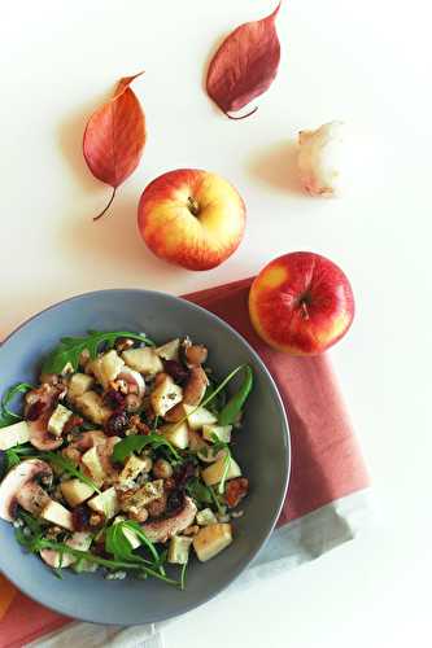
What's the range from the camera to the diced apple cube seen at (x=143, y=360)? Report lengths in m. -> 0.801 metres or so.
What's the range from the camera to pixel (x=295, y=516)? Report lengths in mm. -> Pixel (x=295, y=516) sits about 814 millimetres away.
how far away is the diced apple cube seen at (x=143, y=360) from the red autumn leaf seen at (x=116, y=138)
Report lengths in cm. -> 17.5 centimetres
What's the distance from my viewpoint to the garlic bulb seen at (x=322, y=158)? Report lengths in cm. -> It's about 84.9 centimetres away.
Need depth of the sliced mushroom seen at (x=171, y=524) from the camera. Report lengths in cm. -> About 77.6 centimetres from the camera.
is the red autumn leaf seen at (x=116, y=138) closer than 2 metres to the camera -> Yes.
